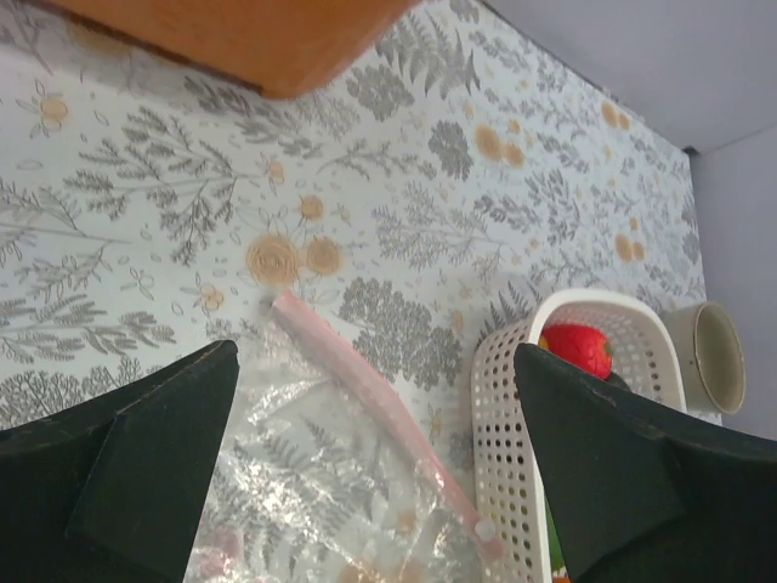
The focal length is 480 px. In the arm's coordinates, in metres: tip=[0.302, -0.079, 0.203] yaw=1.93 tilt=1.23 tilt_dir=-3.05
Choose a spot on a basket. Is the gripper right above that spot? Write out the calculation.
Basket: at (511, 494)
Spot straight below the gripper: (200, 389)
Error right in the image: about 0.223 m
Error up in the image: about -0.072 m
Image right, in the arm's axes = (cos(yaw), sin(yaw)) = (cos(1.93), sin(1.93)) = (-0.352, 0.936)
Image up, in the arm's axes = (-sin(yaw), cos(yaw)) = (-0.936, -0.352)
Move = error right * image right + error up * image up = 0.223 * (-0.352, 0.936) + (-0.072) * (-0.936, -0.352) = (-0.011, 0.234) m
Target = tip + move = (0.302, -0.079) + (-0.011, 0.234) = (0.291, 0.155) m
Distance to move = sqrt((-0.011)^2 + 0.234^2) = 0.234 m
Lined up (within 0.02 m)? 0.234 >= 0.02, so no
